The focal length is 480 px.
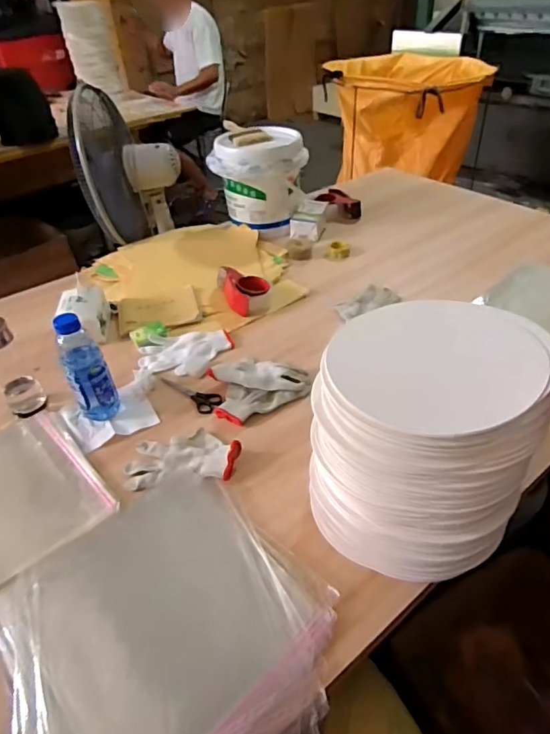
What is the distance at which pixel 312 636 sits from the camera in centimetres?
55.8

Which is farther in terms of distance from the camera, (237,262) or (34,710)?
(237,262)

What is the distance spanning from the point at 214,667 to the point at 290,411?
432 mm

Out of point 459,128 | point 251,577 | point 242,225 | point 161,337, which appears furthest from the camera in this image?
point 459,128

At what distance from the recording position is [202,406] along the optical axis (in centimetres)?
89.4

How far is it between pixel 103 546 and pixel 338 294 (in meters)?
0.76

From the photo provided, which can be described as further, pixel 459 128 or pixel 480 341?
pixel 459 128

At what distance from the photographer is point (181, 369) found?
968mm

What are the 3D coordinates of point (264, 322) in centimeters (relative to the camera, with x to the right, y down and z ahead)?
(-2.2, -10.0, 109.9)

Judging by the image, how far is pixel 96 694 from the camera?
0.54m

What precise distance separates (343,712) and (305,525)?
0.23 m

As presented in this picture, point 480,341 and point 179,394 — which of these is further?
point 179,394

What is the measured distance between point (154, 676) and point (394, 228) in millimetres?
1259

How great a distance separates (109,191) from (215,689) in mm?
1319

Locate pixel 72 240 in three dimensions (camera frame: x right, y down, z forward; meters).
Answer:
(-1.058, -0.657, 2.604)

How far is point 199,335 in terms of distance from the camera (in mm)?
1047

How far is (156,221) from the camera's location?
4.965 feet

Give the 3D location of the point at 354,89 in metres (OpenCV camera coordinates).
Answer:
(0.364, -1.254, 2.223)

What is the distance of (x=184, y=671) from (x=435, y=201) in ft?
4.67

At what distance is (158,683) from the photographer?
539 mm

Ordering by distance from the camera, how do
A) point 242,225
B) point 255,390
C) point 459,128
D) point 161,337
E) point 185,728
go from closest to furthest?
point 185,728 → point 255,390 → point 161,337 → point 242,225 → point 459,128

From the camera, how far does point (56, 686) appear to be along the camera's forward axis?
54.7 cm

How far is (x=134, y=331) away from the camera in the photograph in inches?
41.20
